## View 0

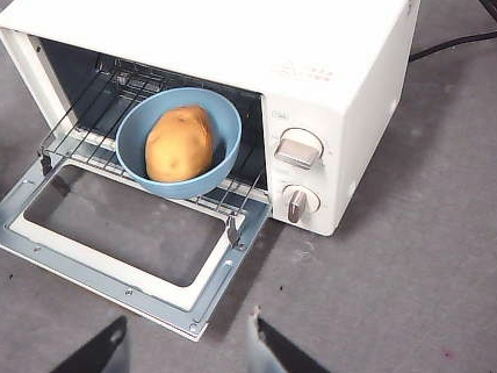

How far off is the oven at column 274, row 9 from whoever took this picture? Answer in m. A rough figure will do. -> 0.45 meters.
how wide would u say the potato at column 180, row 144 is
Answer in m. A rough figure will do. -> 0.06 meters.
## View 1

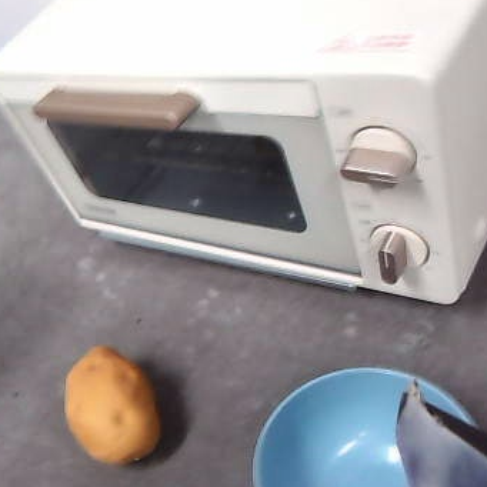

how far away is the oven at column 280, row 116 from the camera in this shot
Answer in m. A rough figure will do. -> 0.37 meters.
